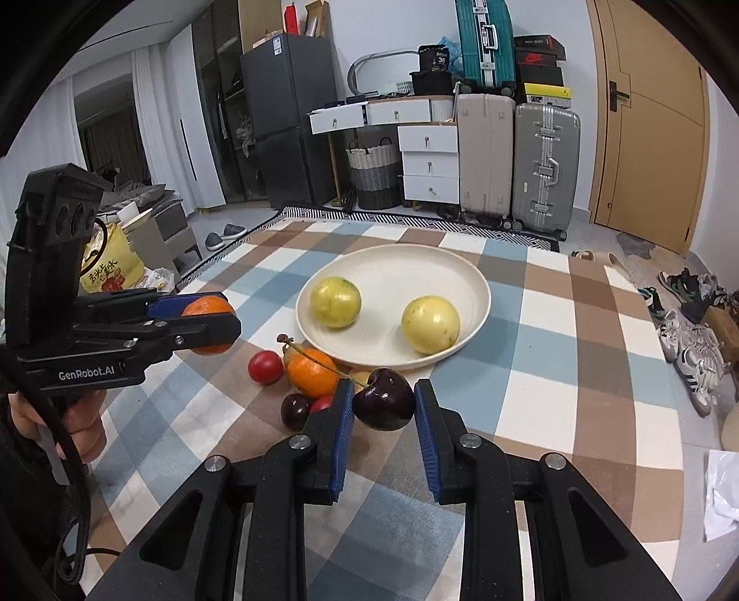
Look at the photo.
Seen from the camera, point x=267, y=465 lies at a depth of 7 cm.
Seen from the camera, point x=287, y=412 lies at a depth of 19 cm.
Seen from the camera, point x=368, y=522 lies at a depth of 15 cm.
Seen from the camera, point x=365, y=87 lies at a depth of 157 cm.
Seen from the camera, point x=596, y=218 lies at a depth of 147 cm.
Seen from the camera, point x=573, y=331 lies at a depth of 25 cm.
